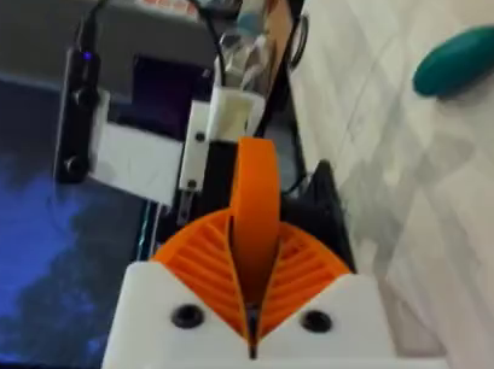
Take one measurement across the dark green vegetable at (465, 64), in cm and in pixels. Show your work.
Actual size ≈ 3.5 cm
Opposite edges: (449, 38), (476, 80)
Size in the image = √((476 - 449)² + (80 - 38)²) = 50 px
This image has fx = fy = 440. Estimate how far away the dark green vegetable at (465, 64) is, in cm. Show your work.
Depth = focal length · actual size / size in the image = 440 · 3.5 / 50 = 30.8 cm
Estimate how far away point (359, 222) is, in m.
0.466
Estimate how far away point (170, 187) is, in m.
0.381
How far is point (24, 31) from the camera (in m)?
3.107
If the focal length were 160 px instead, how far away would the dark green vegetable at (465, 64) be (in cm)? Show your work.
Depth = focal length · actual size / size in the image = 160 · 3.5 / 50 = 11.2 cm
